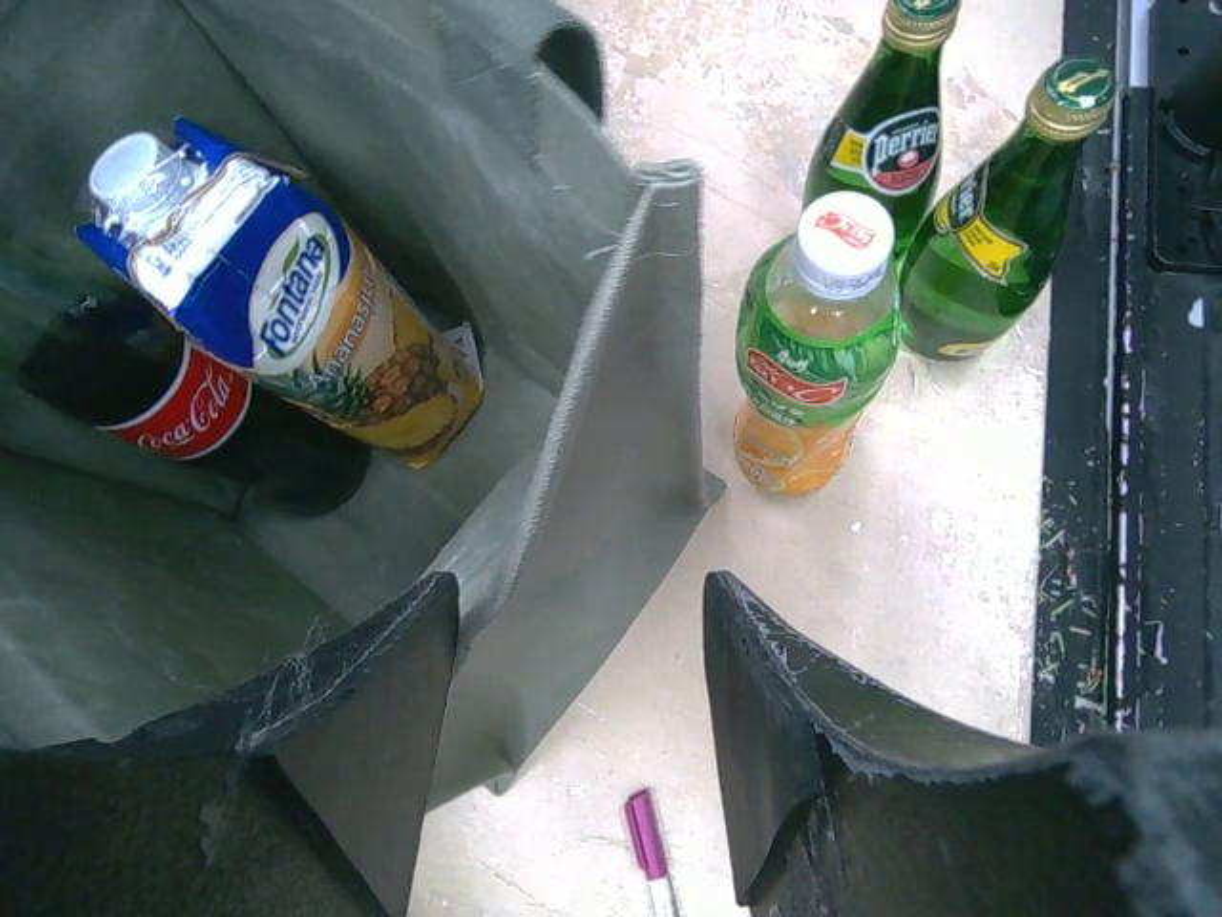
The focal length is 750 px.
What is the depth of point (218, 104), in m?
0.303
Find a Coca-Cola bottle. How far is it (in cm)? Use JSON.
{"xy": [111, 363], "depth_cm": 29.5}
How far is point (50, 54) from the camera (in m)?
0.249
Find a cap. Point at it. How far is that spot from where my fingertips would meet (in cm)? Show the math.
Where the fingertips would meet: pixel (579, 590), depth ≈ 14.8 cm
Cap: pixel (846, 230), depth ≈ 23.1 cm
Forward = object depth − fingertip depth = 23.1 − 14.8 = 8.3 cm
Right of the fingertips ≈ 7.9 cm
Down from the fingertips ≈ -9.8 cm
Distance = √(forward² + right² + down²) = √(8.3² + 7.9² + (-9.8)²) = 15.1 cm
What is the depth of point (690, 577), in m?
0.426
